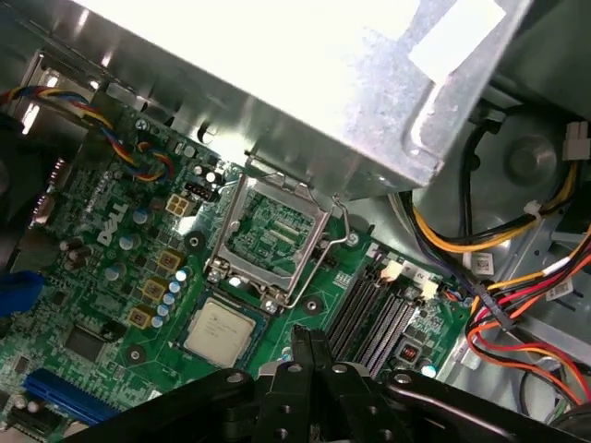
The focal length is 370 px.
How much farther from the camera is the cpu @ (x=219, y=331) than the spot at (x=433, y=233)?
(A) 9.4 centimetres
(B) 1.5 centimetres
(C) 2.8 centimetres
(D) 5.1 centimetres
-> C
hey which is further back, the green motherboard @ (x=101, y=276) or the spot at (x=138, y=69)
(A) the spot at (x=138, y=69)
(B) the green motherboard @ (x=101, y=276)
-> B
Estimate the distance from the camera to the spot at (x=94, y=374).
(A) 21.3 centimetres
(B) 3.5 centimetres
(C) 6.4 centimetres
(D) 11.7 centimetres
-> A
